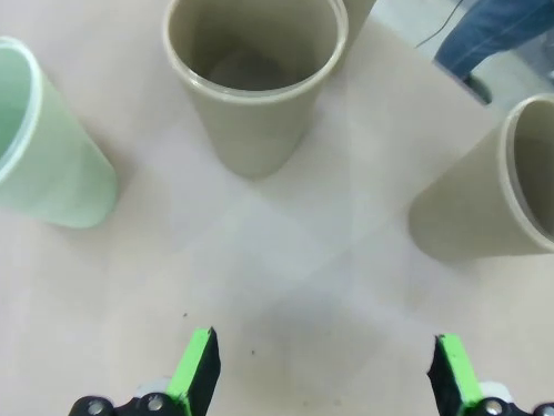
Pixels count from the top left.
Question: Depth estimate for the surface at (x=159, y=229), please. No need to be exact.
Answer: Around 32 cm

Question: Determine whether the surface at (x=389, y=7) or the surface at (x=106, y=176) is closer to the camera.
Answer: The surface at (x=106, y=176)

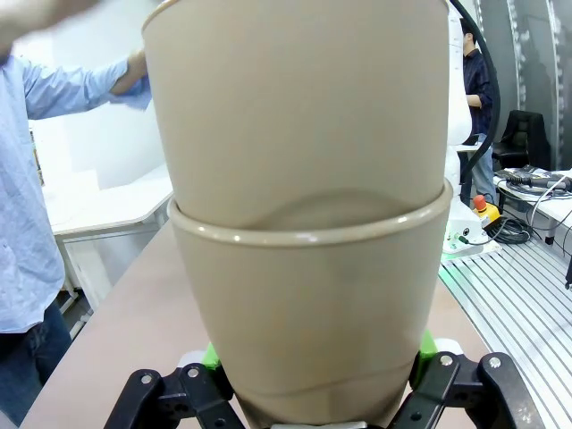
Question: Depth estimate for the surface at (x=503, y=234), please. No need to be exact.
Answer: Around 81 cm

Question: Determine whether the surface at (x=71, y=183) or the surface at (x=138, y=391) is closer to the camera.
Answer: The surface at (x=138, y=391)

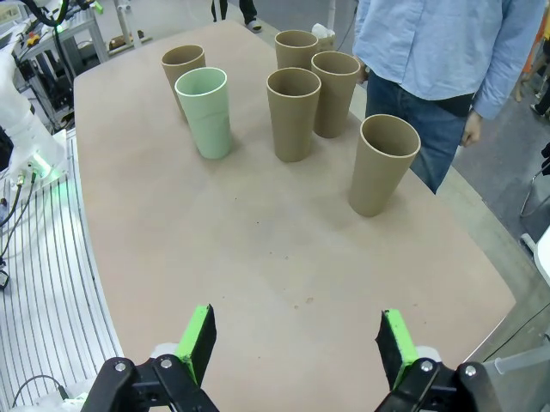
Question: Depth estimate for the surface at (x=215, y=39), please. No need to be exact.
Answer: Around 89 cm

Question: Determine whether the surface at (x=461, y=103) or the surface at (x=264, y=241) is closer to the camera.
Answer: The surface at (x=264, y=241)

